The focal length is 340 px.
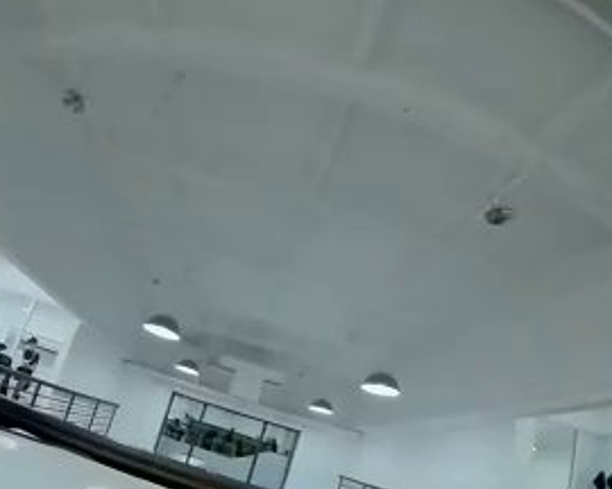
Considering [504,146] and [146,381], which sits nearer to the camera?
[504,146]

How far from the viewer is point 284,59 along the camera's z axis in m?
2.44

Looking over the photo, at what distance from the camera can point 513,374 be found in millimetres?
3636

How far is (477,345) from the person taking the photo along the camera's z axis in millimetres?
4098

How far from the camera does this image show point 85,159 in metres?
2.72

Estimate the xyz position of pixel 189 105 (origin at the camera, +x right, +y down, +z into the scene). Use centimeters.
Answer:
(-87.3, -115.4, 269.9)

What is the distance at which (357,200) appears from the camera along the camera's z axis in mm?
3232

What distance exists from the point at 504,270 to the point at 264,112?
2.64 metres

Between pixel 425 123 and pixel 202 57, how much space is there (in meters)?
1.63

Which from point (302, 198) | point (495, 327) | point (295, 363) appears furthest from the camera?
point (295, 363)

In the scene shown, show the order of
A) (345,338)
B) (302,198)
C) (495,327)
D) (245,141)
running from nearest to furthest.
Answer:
(245,141) < (302,198) < (495,327) < (345,338)

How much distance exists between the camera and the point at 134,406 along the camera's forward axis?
17.768 feet

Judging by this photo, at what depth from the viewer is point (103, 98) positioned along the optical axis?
8.341ft

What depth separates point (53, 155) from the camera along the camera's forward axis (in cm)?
251.1

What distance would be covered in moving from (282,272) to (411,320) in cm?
168.6

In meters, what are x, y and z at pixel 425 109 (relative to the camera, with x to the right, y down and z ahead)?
(0.853, -0.979, 2.550)

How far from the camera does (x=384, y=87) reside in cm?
249.7

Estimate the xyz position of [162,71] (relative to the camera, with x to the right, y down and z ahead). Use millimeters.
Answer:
(-1000, -1367, 2468)

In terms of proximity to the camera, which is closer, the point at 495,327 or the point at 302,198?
the point at 302,198

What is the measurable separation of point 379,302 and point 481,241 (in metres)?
1.39

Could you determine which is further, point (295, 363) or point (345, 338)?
point (295, 363)

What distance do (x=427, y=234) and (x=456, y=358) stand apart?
2.09 meters

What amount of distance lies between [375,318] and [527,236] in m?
2.00
